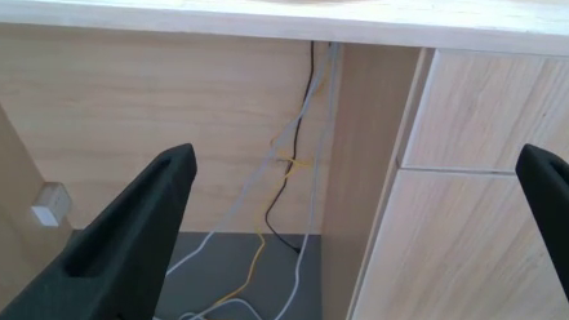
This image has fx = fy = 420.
<question>What's the depth of the point at (470, 266) in this frame (centimeters)?</question>
<answer>51.6 cm</answer>
<question>Is the separation between the point at (462, 94) and the camera under 15 cm? (Y/N)</question>
<answer>N</answer>
<question>Estimate depth: the point at (534, 263). [centimeters]</question>
<answer>51.0 cm</answer>
<question>Say the depth of the point at (410, 119). [centimeters]</question>
<answer>38.3 cm</answer>
<question>Please report the distance between the lens and the point at (301, 307). [centimeters]</question>
<answer>112.0 cm</answer>
